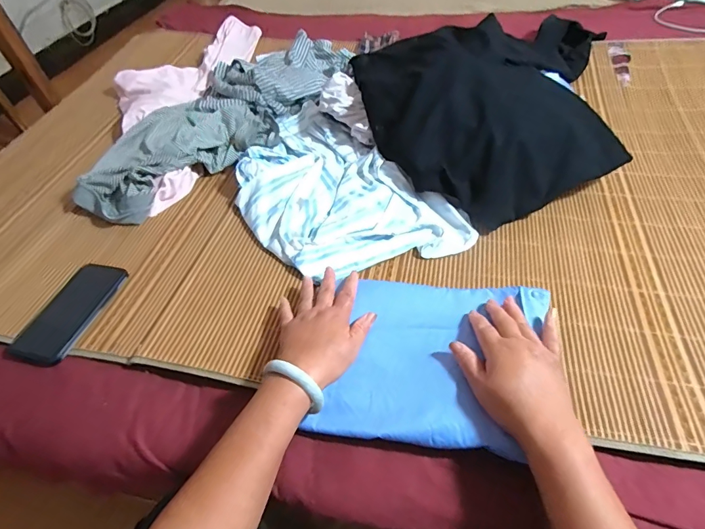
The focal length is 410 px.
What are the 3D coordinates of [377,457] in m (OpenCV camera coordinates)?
(0.027, 0.205, 0.439)

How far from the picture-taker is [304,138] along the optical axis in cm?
82.3

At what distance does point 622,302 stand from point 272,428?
0.476 m

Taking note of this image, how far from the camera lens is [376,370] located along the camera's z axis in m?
0.481

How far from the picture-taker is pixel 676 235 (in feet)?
2.040

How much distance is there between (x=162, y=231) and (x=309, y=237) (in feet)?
0.847

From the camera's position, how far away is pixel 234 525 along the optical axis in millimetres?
356

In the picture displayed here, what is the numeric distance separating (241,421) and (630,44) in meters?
1.152

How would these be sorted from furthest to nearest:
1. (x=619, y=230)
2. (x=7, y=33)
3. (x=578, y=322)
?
(x=7, y=33), (x=619, y=230), (x=578, y=322)

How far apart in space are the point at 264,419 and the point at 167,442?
16.1 cm

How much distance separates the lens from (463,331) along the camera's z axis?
496 mm

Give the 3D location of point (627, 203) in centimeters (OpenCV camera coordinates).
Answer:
(45.3, -10.0, 67.6)

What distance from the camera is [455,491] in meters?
0.419

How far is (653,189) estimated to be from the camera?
27.29 inches

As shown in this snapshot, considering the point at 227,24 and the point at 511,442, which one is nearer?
the point at 511,442

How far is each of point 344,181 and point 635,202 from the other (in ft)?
1.573

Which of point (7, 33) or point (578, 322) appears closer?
point (578, 322)

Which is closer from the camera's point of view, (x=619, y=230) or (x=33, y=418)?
(x=33, y=418)

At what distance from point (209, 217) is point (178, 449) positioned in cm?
36.6

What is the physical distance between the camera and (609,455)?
43.1 cm

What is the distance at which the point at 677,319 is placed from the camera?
0.527 m

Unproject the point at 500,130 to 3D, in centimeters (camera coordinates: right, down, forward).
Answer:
(22.8, -20.6, 63.4)

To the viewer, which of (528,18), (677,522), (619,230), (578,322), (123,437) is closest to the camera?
(677,522)
